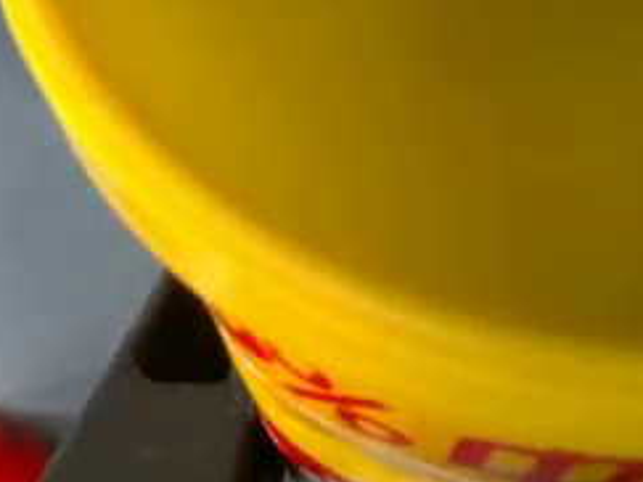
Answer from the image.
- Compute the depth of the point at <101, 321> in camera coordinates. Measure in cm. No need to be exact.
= 30
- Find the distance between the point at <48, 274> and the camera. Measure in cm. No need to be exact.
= 31
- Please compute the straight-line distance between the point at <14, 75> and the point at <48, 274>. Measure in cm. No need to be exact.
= 9
